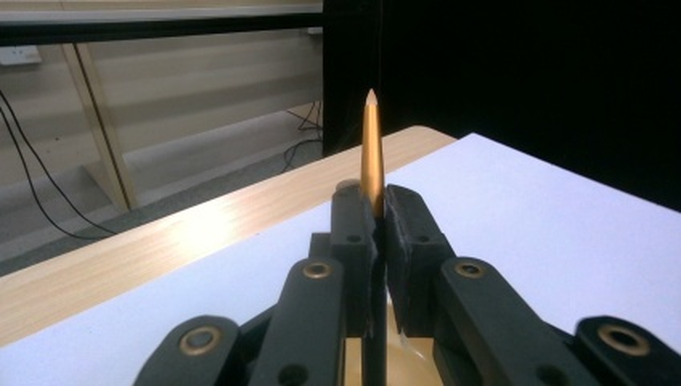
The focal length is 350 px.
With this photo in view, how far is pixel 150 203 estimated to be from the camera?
4.847 ft

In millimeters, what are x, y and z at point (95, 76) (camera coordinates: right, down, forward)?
(-783, -373, 1103)

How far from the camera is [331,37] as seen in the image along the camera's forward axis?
49.09 inches

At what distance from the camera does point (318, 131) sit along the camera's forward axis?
2155 millimetres

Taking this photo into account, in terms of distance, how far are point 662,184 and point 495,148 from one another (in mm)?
593

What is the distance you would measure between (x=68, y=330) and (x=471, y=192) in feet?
1.289

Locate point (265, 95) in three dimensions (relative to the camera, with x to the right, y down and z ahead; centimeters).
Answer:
(-35.2, -45.7, 163.5)

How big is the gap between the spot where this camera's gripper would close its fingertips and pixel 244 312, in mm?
177

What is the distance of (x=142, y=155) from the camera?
144.6cm

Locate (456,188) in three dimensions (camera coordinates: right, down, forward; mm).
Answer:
(139, -5, 417)

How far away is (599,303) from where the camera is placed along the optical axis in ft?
0.933

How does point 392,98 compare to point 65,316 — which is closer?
point 65,316

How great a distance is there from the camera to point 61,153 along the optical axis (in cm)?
111.6

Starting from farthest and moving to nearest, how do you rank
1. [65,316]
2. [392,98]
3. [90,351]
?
[392,98] > [65,316] > [90,351]

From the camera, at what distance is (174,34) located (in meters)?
0.848

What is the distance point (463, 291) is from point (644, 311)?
1.051ft

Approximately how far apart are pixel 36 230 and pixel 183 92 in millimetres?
708

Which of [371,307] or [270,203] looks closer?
[371,307]

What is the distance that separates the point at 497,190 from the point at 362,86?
3.551 ft

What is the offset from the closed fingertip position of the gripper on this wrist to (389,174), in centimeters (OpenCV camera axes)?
(5.1, -3.1, 32.1)

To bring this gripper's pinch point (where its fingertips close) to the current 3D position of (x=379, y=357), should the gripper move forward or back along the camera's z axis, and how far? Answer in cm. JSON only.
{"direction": "back", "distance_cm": 2.8}

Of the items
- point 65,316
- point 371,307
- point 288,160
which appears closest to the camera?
point 371,307

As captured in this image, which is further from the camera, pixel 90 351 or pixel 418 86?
pixel 418 86

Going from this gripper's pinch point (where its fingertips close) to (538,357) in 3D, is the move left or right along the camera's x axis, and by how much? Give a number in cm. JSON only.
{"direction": "right", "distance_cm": 1.8}

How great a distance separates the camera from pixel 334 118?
144.5 cm

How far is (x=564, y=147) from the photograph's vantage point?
0.939 metres

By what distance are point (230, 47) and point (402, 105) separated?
0.731 m
